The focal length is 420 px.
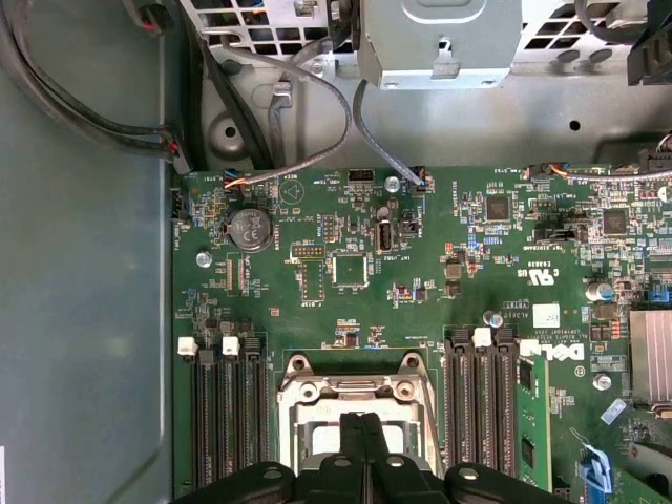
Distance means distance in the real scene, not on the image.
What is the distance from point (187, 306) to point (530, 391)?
0.166m

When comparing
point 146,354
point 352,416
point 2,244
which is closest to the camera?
point 2,244

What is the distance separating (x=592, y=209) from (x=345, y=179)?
12.4 cm

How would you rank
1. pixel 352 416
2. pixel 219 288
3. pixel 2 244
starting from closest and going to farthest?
pixel 2 244, pixel 352 416, pixel 219 288

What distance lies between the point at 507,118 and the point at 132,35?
0.612 ft

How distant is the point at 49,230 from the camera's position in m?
0.125

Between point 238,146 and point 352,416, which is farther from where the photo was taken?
point 238,146

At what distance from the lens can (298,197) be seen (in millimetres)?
208

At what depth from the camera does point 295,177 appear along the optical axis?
0.209 meters

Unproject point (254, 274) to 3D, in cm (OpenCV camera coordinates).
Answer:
(-4.1, 0.9, 20.7)

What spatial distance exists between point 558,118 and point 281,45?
0.495 ft

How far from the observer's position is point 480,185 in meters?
0.207

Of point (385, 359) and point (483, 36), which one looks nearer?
point (483, 36)

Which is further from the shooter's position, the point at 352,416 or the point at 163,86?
the point at 163,86

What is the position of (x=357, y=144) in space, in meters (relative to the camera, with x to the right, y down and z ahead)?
(0.011, -0.060, 0.223)

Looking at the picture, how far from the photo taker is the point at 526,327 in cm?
20.4

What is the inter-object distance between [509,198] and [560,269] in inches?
1.68

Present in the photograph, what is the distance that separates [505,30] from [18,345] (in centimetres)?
16.7

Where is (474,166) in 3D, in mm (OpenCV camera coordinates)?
(69, -45, 208)

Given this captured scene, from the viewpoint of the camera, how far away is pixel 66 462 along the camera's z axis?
13.0 centimetres

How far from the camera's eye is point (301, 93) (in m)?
0.226

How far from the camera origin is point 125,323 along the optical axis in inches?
6.63

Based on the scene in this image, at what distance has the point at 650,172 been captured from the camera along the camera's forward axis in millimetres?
203
